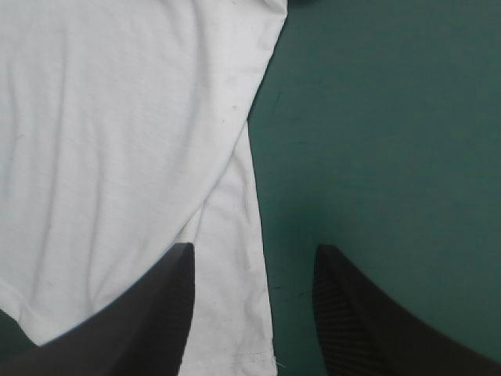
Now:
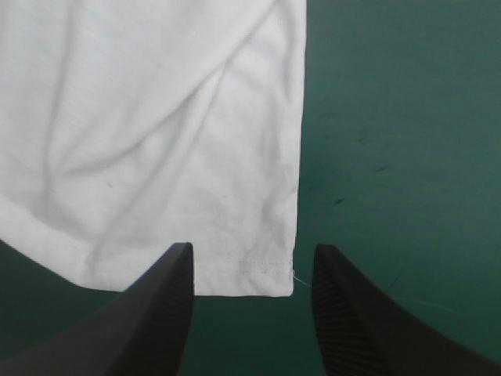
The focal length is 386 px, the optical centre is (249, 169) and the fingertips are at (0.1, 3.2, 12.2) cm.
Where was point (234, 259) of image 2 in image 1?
[229, 353]
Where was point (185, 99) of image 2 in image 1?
[178, 233]
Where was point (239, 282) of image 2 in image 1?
[235, 372]
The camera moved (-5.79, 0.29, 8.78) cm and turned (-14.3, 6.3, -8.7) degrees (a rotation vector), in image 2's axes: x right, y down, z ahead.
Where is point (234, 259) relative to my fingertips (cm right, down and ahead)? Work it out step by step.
Match in image 1: (229, 353)
Lens distortion: small
With the camera's turn undone = (229, 353) rotated by (14.3, -6.3, 8.7) degrees = (170, 240)
Shift in x = 170 - 234 = -64 px
Pixels from centre = 170 - 249 = -79 px
Depth = (focal length * move right - pixels from centre * move ahead) / shift = (386 * (-5.79) - (-79) * 8.78) / (-64) = (-2234.94 - (-693.62)) / (-64) = -1541.32 / (-64) = 24.1 cm
Right of the camera = (x - centre x) * depth / focal length = (234 - 249) * 24.1 / 386 = -0.9 cm
Down from the camera = (y - centre y) * depth / focal length = (259 - 169) * 24.1 / 386 = 5.6 cm
From the fingertips = (right, down, depth) - fingertips = (-0.9, 5.6, 24.1) - (0.1, 3.2, 12.2) = (-1.0, 2.4, 11.9) cm
Between the fingers? no
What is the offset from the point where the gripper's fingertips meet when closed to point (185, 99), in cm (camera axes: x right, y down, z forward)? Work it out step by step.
Match in image 1: (178, 233)
Lens distortion: small
With the camera's turn undone = (178, 233) rotated by (14.3, -6.3, 8.7) degrees = (132, 122)
Shift in x = 132 - 185 = -53 px
Pixels from centre = 132 - 249 = -117 px
Depth = (focal length * move right - pixels from centre * move ahead) / shift = (386 * (-5.79) - (-117) * 8.78) / (-53) = (-2234.94 - (-1027.26)) / (-53) = -1207.68 / (-53) = 22.8 cm
Right of the camera = (x - centre x) * depth / focal length = (185 - 249) * 22.8 / 386 = -3.8 cm
Down from the camera = (y - centre y) * depth / focal length = (99 - 169) * 22.8 / 386 = -4.1 cm
From the fingertips = (right, down, depth) - fingertips = (-3.8, -4.1, 22.8) - (0.1, 3.2, 12.2) = (-3.9, -7.3, 10.6) cm
Between the fingers? no
